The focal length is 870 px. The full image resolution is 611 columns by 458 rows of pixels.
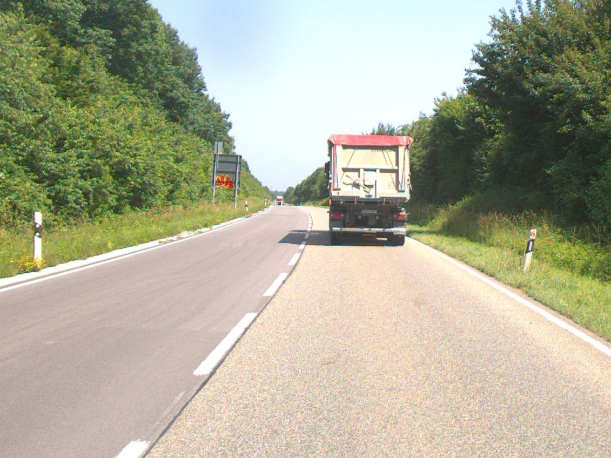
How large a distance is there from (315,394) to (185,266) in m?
11.9

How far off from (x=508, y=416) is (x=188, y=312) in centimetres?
615

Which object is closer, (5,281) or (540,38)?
(5,281)

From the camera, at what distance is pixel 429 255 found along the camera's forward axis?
75.4ft

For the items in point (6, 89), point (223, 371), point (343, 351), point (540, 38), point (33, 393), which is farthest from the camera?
point (540, 38)

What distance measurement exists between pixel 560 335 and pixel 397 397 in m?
3.62

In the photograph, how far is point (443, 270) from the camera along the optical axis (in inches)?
719

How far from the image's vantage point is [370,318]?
11.0m

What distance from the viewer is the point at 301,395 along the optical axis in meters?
6.86

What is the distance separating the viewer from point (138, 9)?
64.4 m

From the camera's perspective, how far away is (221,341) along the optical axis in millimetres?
9399

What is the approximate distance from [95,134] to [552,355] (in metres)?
31.2

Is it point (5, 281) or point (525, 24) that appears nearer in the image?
point (5, 281)

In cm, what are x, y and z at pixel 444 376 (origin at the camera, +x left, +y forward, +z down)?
(-120, 752, 122)

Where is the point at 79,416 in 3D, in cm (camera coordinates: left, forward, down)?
(155, 625, 123)

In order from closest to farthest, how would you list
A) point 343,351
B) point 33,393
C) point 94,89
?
1. point 33,393
2. point 343,351
3. point 94,89

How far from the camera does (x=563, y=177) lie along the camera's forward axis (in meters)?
29.2

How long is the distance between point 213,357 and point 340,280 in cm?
786

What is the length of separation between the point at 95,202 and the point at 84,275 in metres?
21.4

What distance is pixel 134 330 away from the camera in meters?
10.1

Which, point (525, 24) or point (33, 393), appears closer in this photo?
point (33, 393)

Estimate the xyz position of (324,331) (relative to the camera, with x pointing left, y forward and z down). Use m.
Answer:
(-0.23, 10.12, 1.13)

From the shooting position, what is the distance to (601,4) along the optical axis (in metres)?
31.9
